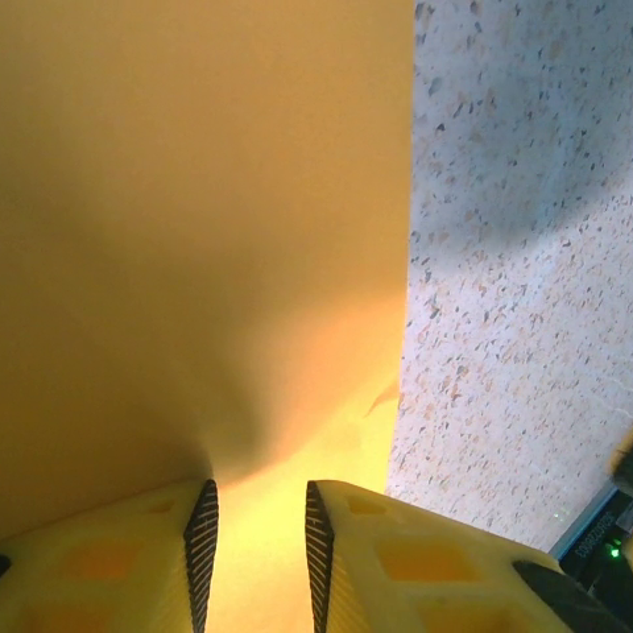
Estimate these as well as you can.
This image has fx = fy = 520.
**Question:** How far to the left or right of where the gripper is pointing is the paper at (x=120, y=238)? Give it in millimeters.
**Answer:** 18 left

